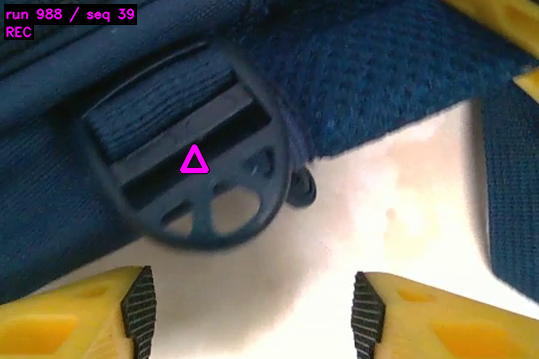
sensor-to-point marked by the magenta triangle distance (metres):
0.080
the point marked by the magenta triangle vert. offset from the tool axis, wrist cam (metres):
up by 0.031
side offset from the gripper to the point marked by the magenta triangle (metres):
left by 0.010
